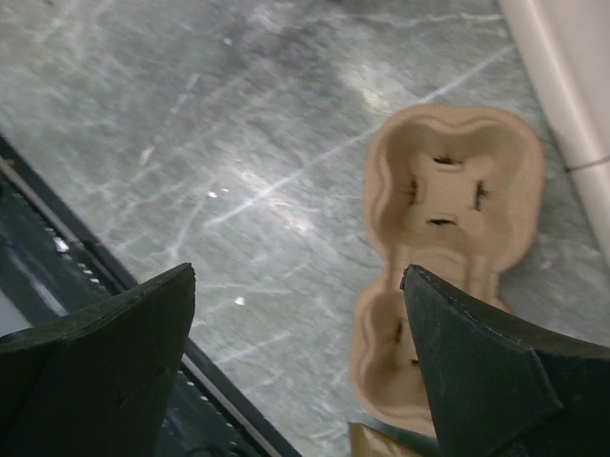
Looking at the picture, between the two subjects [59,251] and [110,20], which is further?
[59,251]

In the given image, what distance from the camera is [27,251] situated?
0.447 metres

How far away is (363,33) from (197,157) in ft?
0.618

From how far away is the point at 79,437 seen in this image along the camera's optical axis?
7.8 centimetres

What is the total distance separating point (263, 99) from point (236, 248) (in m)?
0.141

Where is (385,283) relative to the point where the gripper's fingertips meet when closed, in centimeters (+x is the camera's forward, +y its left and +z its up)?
(10.1, -5.4, -2.0)

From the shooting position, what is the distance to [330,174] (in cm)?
32.5

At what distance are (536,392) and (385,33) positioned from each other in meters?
0.302

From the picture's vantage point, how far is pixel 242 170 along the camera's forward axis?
351 mm

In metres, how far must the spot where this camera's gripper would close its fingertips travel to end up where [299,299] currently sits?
0.201

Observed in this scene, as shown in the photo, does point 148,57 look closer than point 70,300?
Yes

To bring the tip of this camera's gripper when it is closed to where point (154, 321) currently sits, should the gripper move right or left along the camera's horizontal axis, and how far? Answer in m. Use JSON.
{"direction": "left", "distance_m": 0.042}

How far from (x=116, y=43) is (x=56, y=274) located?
270 millimetres

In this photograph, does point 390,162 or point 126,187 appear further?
point 126,187

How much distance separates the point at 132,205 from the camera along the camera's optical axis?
15.56 inches

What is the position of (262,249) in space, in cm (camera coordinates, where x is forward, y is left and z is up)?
(35.2, 4.6, -2.2)

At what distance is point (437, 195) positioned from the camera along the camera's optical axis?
273 millimetres

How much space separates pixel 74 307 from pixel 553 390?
49.2 cm

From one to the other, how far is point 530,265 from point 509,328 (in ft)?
0.768

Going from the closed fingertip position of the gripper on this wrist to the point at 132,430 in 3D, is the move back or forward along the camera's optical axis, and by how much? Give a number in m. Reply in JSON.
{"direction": "back", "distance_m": 0.050}

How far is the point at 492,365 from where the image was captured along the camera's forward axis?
0.078 m

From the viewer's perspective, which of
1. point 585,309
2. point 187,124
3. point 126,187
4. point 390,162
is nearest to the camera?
point 390,162

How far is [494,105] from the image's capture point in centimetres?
28.1

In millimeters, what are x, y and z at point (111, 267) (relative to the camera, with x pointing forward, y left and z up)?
(413, 222, -45)

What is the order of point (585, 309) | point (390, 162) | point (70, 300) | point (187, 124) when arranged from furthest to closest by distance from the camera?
point (70, 300), point (187, 124), point (585, 309), point (390, 162)

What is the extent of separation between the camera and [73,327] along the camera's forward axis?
0.273 feet

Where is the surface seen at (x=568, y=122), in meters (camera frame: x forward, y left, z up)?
(0.243, -0.168, 0.068)
